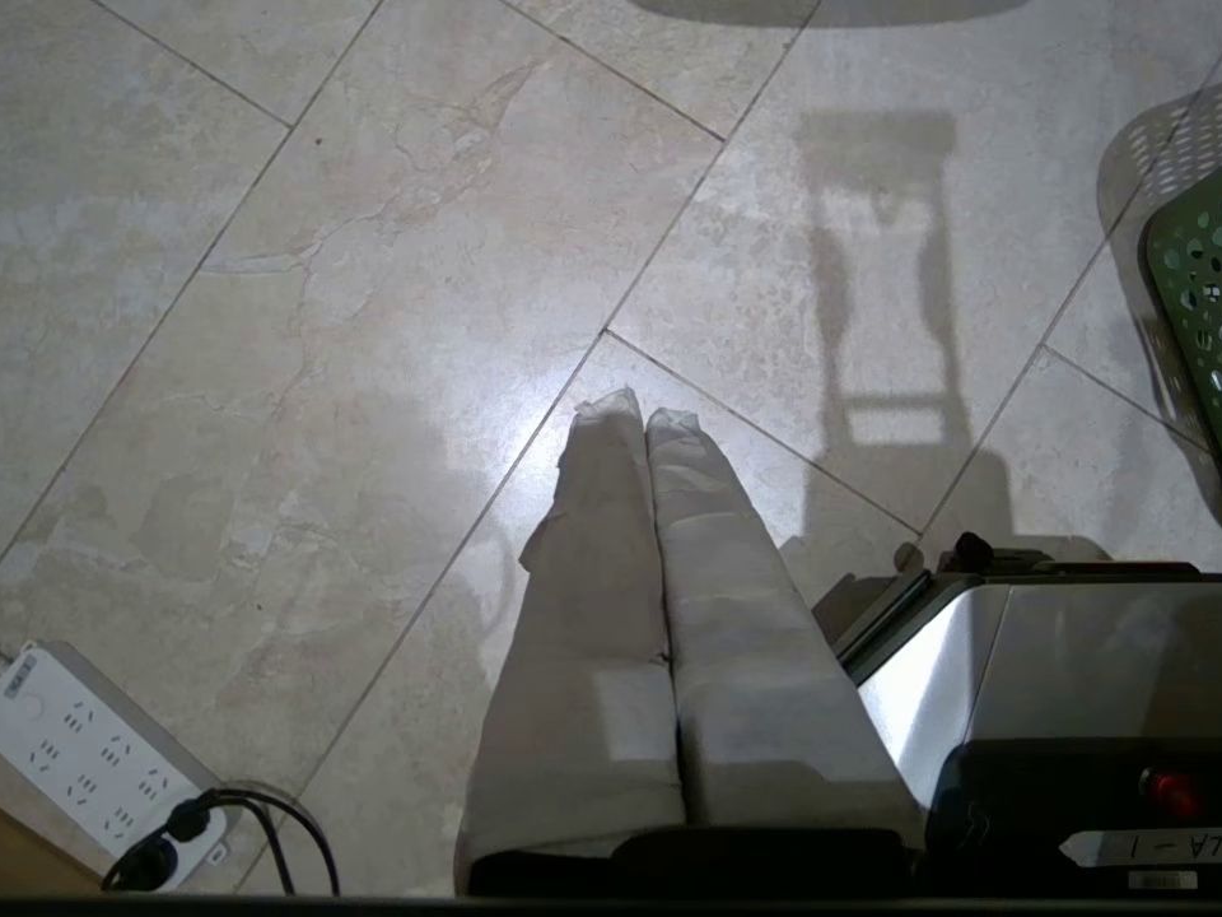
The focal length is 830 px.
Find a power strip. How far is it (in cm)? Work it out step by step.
Pixel: (60, 721)
Edge pixels: (5, 671), (166, 818)
Apparent size = √((166 - 5)² + (818 - 671)²) = 218 px
True size ≈ 18.3 cm
Depth = focal length × true size / apparent size = 830 × 18.3 / 218 = 69.7 cm
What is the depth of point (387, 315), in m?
0.730
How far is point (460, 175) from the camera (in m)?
0.739
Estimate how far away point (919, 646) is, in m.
0.466
